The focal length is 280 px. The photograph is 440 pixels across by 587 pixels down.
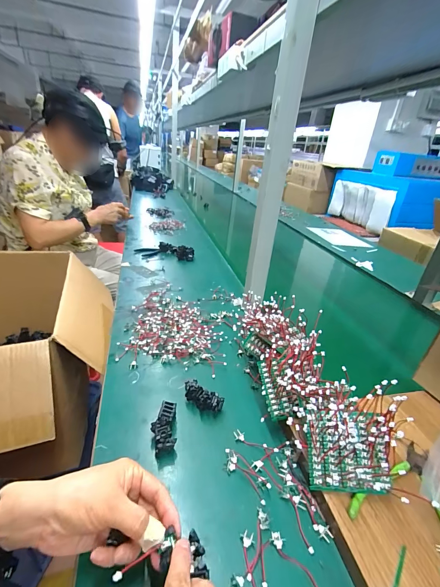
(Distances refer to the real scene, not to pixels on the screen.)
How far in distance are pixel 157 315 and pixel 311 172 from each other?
227.2 centimetres

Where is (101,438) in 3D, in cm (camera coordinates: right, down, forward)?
(-15.9, 19.5, 38.0)

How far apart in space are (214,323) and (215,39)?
0.923m

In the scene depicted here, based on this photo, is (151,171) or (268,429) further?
(151,171)

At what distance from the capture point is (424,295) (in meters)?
0.822

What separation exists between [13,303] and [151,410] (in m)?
0.778

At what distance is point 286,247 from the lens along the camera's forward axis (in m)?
1.310

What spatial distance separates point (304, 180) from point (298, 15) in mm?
2244

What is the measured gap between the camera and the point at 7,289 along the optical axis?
0.911m

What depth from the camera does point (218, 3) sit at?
177.3 centimetres

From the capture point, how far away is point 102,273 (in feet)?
4.155

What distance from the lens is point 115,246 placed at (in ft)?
6.149

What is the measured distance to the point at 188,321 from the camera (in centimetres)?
62.0

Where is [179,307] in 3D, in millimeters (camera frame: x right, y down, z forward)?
(-96, 34, 674)

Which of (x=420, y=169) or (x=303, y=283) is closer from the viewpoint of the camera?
(x=303, y=283)

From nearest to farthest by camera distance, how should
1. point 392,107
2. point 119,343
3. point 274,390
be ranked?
point 274,390 < point 119,343 < point 392,107

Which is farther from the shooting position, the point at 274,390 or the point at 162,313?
the point at 162,313

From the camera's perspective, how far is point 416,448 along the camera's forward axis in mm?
367

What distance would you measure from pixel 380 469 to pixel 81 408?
2.232ft

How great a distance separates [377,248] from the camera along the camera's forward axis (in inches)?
50.30

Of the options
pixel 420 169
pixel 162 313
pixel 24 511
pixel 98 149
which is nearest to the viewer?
pixel 24 511

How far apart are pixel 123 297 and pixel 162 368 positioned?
0.882ft

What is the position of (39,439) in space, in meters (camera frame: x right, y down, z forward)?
(-0.307, 0.249, 0.482)
